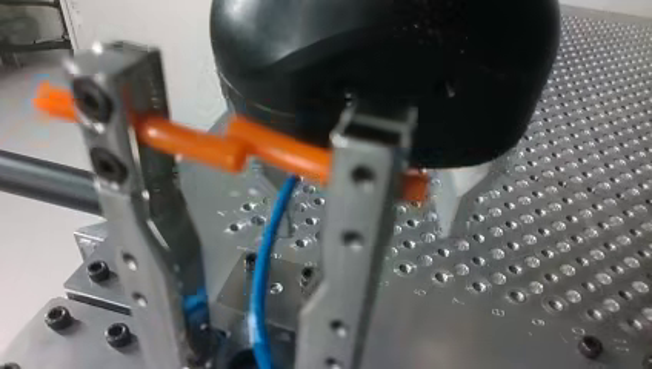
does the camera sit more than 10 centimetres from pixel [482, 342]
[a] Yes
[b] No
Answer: [a] Yes
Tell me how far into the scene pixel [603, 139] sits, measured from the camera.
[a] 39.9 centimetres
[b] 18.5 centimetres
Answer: [a] 39.9 centimetres
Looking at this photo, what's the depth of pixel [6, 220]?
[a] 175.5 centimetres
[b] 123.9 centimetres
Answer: [b] 123.9 centimetres
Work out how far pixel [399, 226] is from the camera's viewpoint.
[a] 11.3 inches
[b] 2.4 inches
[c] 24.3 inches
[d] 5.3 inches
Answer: [a] 11.3 inches
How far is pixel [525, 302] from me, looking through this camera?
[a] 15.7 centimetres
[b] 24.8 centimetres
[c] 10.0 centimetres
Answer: [b] 24.8 centimetres
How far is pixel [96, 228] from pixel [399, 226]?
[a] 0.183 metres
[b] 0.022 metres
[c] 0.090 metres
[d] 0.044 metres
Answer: [a] 0.183 metres
